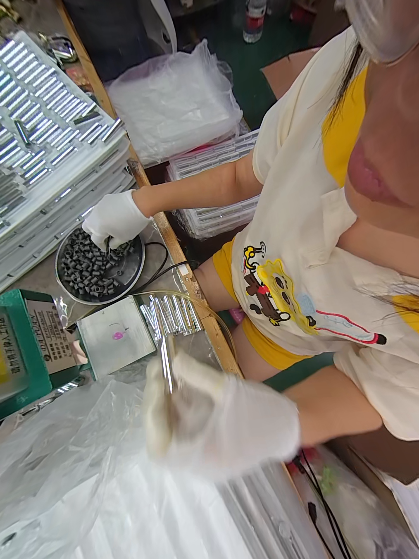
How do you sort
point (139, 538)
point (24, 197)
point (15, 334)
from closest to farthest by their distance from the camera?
point (15, 334)
point (139, 538)
point (24, 197)

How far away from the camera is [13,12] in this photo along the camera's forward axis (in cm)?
61.6

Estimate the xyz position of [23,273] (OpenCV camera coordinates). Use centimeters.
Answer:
(-43.0, -1.3, 41.6)

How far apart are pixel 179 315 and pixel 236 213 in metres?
0.437

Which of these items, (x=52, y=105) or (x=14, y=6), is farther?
(x=14, y=6)

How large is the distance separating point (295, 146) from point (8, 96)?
0.571 meters

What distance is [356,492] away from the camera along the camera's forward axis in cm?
55.3

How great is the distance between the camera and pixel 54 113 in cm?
35.8

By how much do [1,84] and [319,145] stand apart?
618 mm

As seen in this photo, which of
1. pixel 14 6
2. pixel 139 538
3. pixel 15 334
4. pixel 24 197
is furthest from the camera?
pixel 14 6

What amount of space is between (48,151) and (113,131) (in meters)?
0.130

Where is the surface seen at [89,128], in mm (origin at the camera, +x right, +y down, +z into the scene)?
(-236, -296, 354)

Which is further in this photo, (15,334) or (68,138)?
(68,138)

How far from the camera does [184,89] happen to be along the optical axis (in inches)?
24.85

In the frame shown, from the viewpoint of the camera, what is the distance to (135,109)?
2.140 ft

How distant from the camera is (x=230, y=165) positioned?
15.36 inches

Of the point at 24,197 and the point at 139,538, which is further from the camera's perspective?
the point at 24,197

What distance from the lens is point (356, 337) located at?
23.6cm

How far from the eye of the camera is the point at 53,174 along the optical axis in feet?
1.151

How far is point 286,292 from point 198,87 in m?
0.779

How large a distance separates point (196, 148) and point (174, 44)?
754mm

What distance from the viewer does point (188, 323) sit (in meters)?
0.373

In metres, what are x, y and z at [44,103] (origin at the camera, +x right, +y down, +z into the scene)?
(-0.332, -0.354, 0.362)
